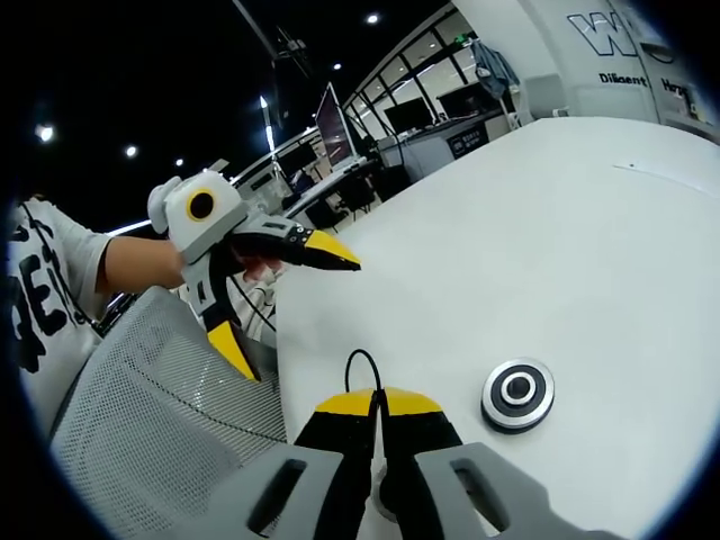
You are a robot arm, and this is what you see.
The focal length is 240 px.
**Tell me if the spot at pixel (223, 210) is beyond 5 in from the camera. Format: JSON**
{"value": true}

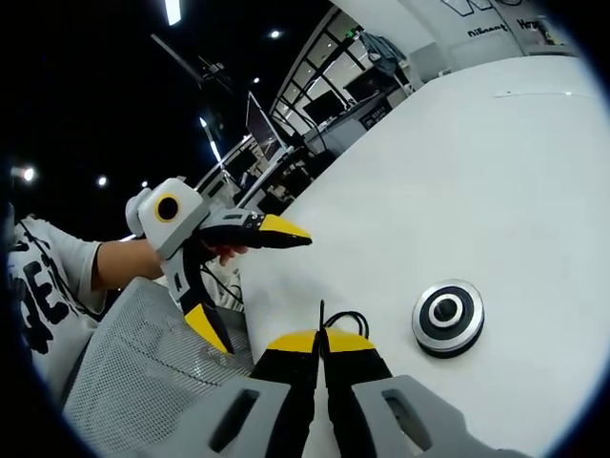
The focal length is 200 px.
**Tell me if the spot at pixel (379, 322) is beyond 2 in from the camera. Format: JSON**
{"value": true}

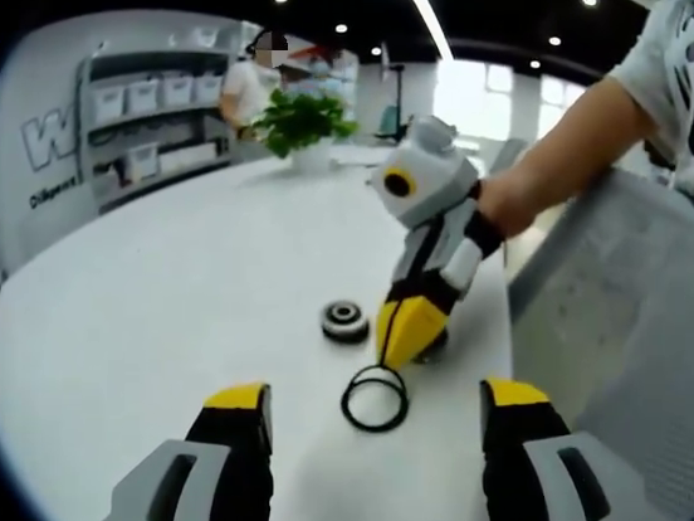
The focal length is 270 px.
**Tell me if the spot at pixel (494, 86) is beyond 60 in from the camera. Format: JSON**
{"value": true}

